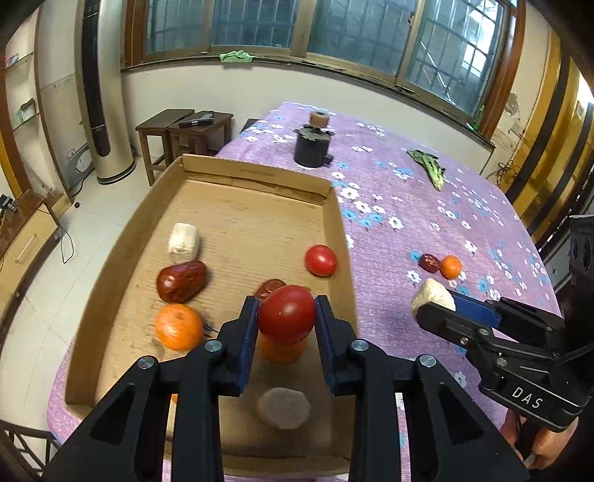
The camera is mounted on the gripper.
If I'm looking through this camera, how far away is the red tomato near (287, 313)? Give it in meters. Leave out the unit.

0.103

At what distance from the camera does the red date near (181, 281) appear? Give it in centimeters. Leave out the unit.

16.4

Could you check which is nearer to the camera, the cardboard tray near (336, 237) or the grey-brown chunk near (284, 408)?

grey-brown chunk

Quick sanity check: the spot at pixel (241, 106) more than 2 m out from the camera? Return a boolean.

False

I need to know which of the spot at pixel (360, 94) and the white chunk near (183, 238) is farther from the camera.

spot at pixel (360, 94)

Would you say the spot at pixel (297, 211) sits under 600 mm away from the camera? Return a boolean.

True

